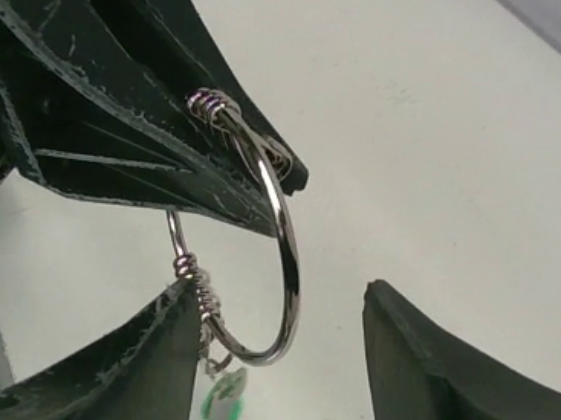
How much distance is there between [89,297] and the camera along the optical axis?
1.672ft

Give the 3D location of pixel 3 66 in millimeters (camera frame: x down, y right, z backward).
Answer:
(-35, -67, -144)

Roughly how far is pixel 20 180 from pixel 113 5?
0.47 m

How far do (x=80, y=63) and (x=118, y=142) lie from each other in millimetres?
39

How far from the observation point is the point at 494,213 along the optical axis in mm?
588

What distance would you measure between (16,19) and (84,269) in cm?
42.6

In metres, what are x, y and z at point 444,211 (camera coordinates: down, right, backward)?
(0.002, 0.162, -0.586)

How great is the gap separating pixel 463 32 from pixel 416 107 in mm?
165

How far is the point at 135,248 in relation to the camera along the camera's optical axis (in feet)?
1.78

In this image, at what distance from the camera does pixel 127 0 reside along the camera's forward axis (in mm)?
158

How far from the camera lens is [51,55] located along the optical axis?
13.5 centimetres

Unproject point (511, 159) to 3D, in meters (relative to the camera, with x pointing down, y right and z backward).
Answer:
(-0.054, 0.247, -0.633)

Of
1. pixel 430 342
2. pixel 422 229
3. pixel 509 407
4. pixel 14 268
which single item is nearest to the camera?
pixel 509 407

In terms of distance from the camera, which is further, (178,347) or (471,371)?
(178,347)

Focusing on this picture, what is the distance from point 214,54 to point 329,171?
43.9cm

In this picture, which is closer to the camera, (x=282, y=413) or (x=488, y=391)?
(x=488, y=391)

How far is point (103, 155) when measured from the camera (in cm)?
17.7

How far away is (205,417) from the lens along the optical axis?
0.45 m

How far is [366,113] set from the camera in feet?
2.18

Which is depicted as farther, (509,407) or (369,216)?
(369,216)

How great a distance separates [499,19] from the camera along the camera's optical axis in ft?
2.58

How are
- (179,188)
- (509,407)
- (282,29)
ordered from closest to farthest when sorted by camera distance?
(509,407)
(179,188)
(282,29)

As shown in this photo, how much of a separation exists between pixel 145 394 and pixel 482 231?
52.9cm
